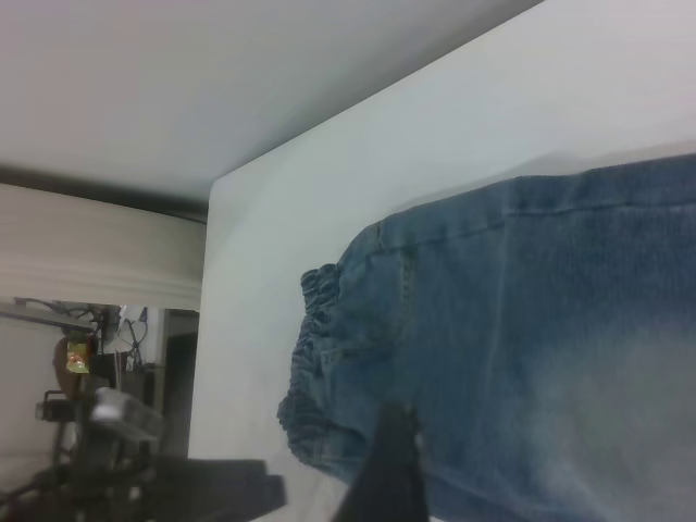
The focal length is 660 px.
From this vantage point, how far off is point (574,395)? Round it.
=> 11 inches
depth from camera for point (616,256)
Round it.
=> 11 inches
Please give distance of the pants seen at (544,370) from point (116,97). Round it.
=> 18 inches
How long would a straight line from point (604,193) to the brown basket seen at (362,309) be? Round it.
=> Not in view
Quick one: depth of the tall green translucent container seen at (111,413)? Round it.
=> Can't see any tall green translucent container
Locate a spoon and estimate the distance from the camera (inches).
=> Spoon not found
